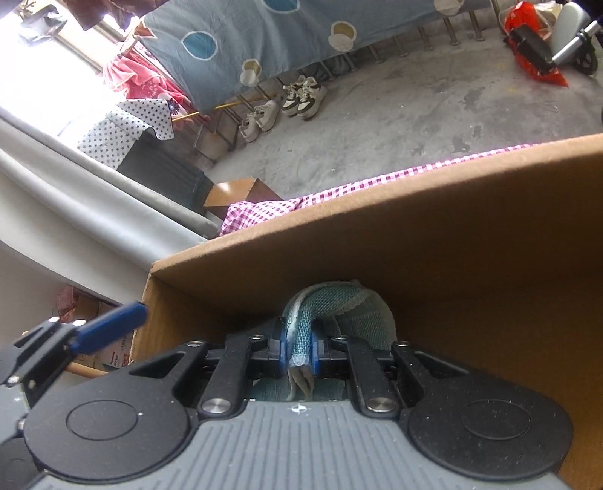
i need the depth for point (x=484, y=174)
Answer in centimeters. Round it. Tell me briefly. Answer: The range from the camera to point (x=484, y=174) is 8 cm.
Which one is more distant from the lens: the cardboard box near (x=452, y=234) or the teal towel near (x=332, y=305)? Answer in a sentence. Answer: Out of the cardboard box near (x=452, y=234) and the teal towel near (x=332, y=305), the one further from the camera is the teal towel.
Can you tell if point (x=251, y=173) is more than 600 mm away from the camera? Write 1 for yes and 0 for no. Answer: 1
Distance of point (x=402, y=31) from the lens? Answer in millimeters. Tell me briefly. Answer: Along the camera's viewing axis, point (x=402, y=31) is 907 mm out.
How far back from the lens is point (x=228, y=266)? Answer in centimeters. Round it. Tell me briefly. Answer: Point (x=228, y=266) has a depth from the camera of 16 cm.
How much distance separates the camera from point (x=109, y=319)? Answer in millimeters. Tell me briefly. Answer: The z-distance from the camera to point (x=109, y=319) is 146 mm.
